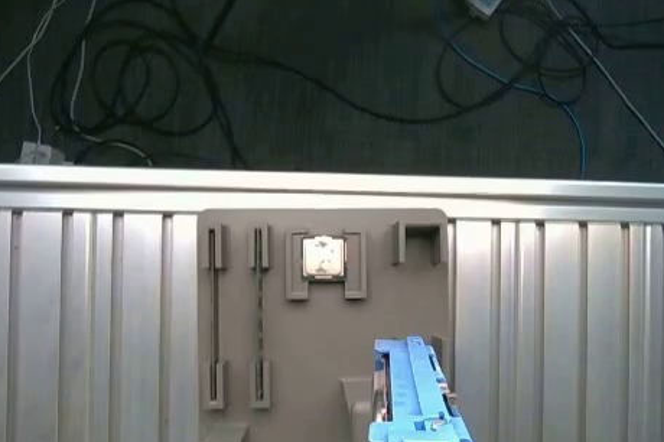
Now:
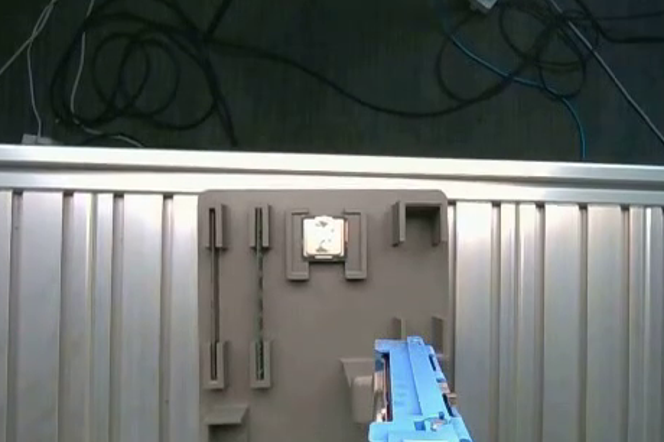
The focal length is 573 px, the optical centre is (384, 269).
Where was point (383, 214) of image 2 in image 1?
[383, 234]
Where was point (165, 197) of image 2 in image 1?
[164, 216]
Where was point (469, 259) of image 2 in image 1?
[469, 278]
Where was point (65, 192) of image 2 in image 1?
[65, 212]
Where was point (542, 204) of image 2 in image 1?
[541, 222]
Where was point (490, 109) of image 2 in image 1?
[490, 115]
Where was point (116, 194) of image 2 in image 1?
[115, 213]
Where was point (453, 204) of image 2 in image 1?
[453, 222]
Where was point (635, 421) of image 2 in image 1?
[635, 439]
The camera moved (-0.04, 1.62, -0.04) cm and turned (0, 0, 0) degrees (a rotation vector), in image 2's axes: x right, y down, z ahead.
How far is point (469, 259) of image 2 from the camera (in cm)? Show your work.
In image 1: (469, 278)
Lens distortion: small
Without the rotation = (469, 278) rotated by (0, 0, 0) degrees = (469, 278)
Parallax in y = 278 - 259 = 19 px
Pixels from centre = 278 - 269 = 9 px
Depth = (focal length * move down - pixels from centre * move ahead) / parallax = (573 * 1.62 - 9 * (-0.04)) / 19 = (928.26 - (-0.36)) / 19 = 928.62 / 19 = 48.9 cm
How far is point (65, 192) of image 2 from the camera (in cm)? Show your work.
In image 1: (65, 212)
Lens distortion: small
Without the rotation = (65, 212) rotated by (0, 0, 0) degrees = (65, 212)
Parallax in y = 212 - 192 = 20 px
Pixels from centre = 212 - 269 = -57 px
Depth = (focal length * move down - pixels from centre * move ahead) / parallax = (573 * 1.62 - (-57) * (-0.04)) / 20 = (928.26 - 2.28) / 20 = 925.98 / 20 = 46.3 cm
